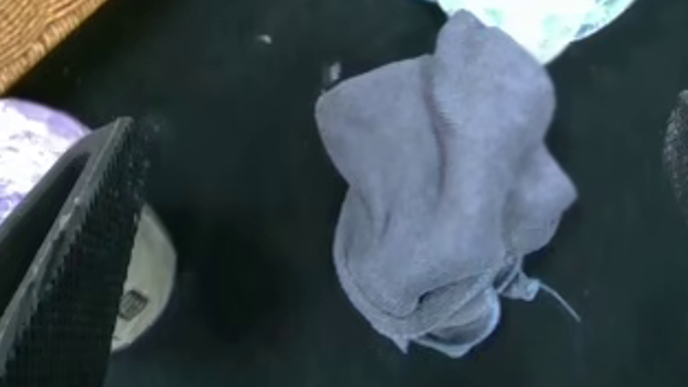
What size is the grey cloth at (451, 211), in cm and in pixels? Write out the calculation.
Real span ≈ 11.6 cm
Opposite edges: (419, 59), (479, 340)
Span in pixels = √((479 − 419)² + (340 − 59)²) = 287 px
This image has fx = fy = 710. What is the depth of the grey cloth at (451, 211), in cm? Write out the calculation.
Depth = focal length × real span ÷ span in pixels = 710 × 11.6 ÷ 287 = 28.7 cm
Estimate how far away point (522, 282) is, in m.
0.300
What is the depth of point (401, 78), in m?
0.286
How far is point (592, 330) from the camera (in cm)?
30.1
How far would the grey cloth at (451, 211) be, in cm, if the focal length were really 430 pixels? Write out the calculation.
Depth = focal length × real span ÷ span in pixels = 430 × 11.6 ÷ 287 = 17.4 cm
